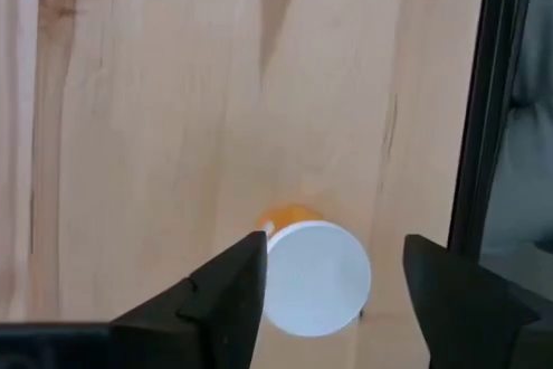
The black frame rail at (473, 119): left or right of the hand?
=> Right
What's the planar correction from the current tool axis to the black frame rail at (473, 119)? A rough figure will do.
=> Right 0.09 m and up 0.02 m
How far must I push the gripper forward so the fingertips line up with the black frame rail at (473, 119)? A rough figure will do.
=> 0.12 m
